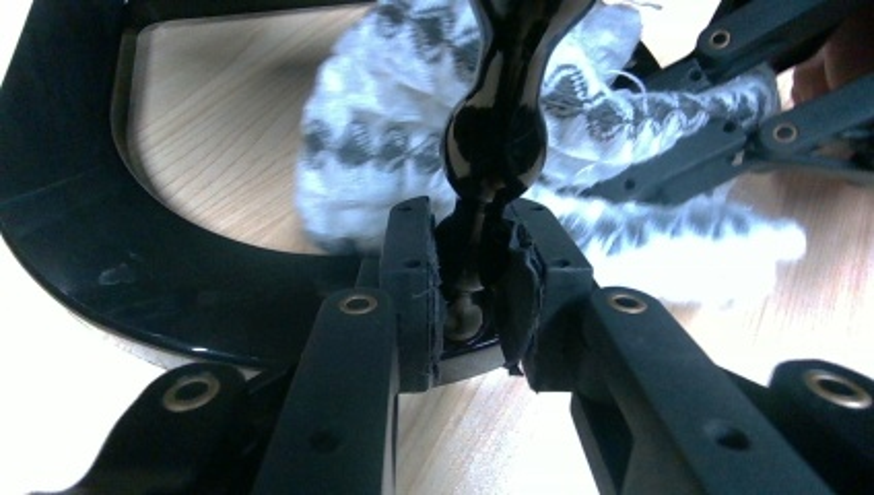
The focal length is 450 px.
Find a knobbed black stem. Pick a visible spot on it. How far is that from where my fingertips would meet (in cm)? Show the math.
Where the fingertips would meet: pixel (477, 255), depth ≈ 11.2 cm
Knobbed black stem: pixel (495, 128), depth ≈ 7.6 cm
Ahead = object depth − fingertip depth = 7.6 − 11.2 = -3.6 cm
Right of the fingertips ≈ 0.0 cm
Down from the fingertips ≈ -2.2 cm
Straight-line distance = √(ahead² + right² + down²) = √((-3.6)² + 0.0² + (-2.2)²) = 4.2 cm
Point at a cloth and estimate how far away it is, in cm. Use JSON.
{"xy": [695, 252], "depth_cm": 12.1}
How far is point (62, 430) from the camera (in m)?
0.114
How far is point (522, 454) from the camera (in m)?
0.118
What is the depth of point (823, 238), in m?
0.168
